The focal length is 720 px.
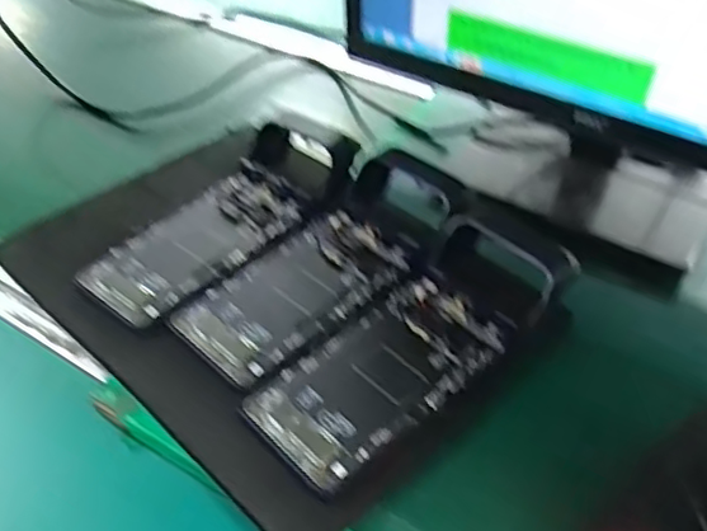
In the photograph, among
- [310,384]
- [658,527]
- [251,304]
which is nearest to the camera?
[658,527]

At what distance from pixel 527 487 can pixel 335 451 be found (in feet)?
0.33

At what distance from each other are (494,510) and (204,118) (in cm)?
53.0

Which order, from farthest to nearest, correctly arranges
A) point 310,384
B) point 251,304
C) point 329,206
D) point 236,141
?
1. point 236,141
2. point 329,206
3. point 251,304
4. point 310,384

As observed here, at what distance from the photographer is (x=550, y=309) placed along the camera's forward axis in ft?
1.48

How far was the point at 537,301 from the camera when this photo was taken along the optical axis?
44.3 cm

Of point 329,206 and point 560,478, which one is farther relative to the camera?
point 329,206

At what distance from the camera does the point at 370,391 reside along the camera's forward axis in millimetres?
418

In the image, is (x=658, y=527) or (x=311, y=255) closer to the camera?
(x=658, y=527)

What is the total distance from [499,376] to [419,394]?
0.06 meters

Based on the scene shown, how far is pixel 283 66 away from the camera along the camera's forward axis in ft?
2.54

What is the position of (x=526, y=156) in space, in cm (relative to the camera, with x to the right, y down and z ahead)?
(14.9, -9.4, 63.1)

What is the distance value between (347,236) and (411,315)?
8.5 cm

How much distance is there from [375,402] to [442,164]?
10.23 inches

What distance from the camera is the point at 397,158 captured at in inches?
21.09

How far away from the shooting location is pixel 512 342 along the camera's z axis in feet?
1.47

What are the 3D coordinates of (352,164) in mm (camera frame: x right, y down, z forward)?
(-1, -76, 546)

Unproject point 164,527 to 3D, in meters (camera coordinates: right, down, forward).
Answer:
(-0.168, 0.233, 0.638)

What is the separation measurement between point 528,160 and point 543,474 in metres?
0.32

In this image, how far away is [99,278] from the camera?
0.48 meters

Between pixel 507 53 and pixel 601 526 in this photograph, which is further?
pixel 507 53

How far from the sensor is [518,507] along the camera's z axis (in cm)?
37.5

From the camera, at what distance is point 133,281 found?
479mm
